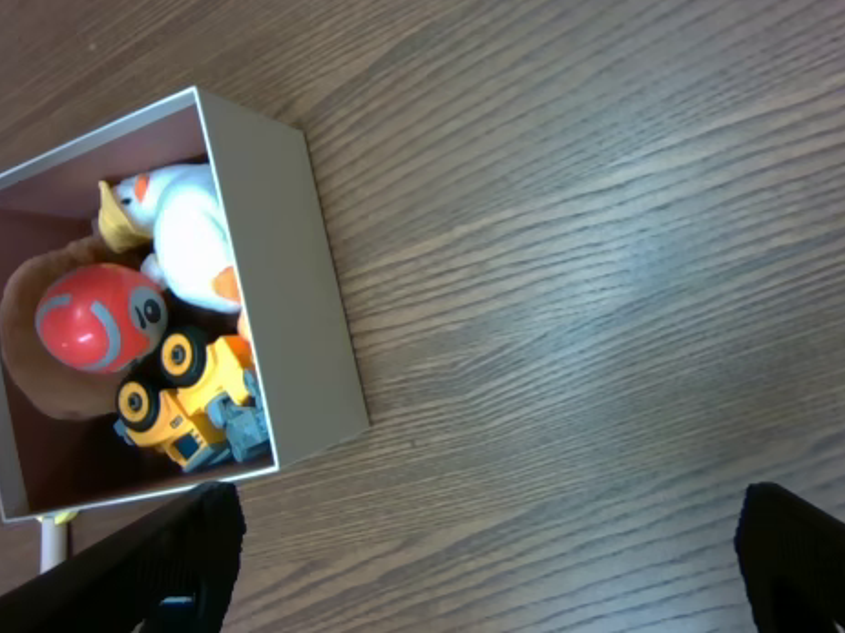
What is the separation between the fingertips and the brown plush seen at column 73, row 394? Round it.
about 34 centimetres
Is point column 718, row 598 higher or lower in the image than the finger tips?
lower
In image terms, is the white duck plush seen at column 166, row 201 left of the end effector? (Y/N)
Y
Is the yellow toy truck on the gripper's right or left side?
left
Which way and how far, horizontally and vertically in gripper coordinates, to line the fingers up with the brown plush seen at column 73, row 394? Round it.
24 centimetres left, 12 centimetres down
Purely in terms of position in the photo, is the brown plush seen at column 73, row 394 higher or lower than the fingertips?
higher
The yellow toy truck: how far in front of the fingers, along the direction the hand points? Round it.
about 21 centimetres
